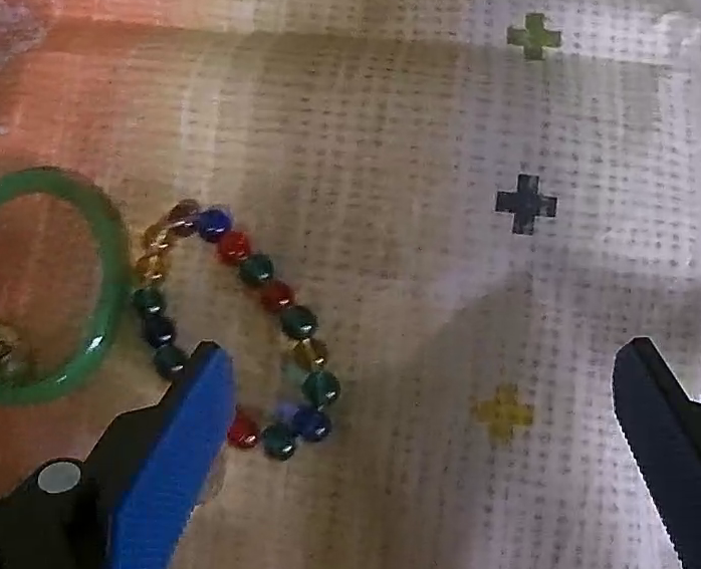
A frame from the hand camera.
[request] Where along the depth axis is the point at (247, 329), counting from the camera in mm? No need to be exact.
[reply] Estimated at 166 mm.
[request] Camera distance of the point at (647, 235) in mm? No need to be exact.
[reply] Depth: 155 mm.
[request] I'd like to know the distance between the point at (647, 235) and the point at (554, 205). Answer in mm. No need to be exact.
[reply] The distance is about 27 mm.
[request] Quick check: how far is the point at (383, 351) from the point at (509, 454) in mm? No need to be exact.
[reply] Approximately 42 mm.
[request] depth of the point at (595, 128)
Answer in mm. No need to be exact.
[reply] It's 162 mm away.
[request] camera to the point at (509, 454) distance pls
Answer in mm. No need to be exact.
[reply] About 149 mm.
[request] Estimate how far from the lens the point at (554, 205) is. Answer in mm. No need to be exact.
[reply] Estimated at 160 mm.
